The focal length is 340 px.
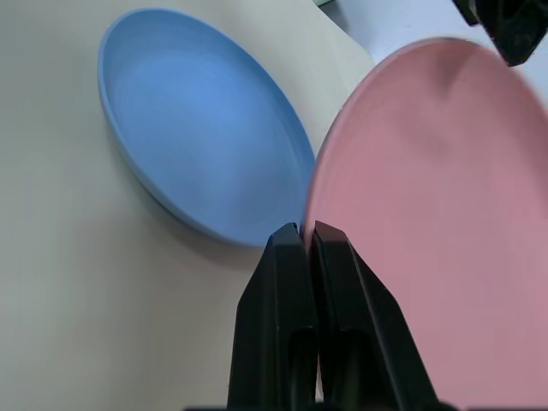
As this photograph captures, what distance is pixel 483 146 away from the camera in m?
0.16

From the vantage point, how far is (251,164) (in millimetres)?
276

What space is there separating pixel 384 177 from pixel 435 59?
0.05m

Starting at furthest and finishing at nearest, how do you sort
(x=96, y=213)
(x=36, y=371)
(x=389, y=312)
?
(x=96, y=213), (x=36, y=371), (x=389, y=312)

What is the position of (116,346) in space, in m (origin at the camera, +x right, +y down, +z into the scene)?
(-0.073, 0.067, 0.159)

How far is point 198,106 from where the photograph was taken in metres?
0.26

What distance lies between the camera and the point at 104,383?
0.490 ft

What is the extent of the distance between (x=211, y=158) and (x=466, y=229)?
0.553 feet

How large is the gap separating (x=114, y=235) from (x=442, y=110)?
0.17m

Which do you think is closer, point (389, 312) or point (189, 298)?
point (389, 312)

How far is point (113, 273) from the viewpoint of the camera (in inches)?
6.78

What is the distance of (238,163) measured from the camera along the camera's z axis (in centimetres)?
26.6

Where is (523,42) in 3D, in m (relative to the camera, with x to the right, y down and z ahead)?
(0.096, -0.062, 0.128)

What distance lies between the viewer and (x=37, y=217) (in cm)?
15.8

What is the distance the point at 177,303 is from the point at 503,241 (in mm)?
175

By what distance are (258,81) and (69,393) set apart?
26.7cm

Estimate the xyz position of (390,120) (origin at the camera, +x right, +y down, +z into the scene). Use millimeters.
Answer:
(47, -34, 133)

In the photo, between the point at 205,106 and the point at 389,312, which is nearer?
the point at 389,312

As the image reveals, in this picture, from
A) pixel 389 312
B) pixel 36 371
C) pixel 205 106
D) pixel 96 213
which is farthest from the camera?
pixel 205 106

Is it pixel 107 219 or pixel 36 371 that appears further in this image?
pixel 107 219

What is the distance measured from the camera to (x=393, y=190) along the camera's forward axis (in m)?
0.14

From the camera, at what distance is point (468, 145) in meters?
0.16

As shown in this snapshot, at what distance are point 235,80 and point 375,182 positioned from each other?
205mm
